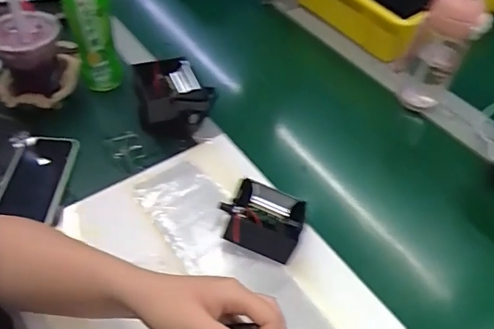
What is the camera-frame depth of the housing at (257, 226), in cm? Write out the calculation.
Opposite edges: (219, 204), (299, 238)
True span across the view ≈ 10.4 cm
Span in the image = √((299 - 219)² + (238 - 204)²) = 87 px
Focal length ≈ 450 px
Distance = focal length × true span / span in the image = 450 × 10.4 / 87 = 53.8 cm
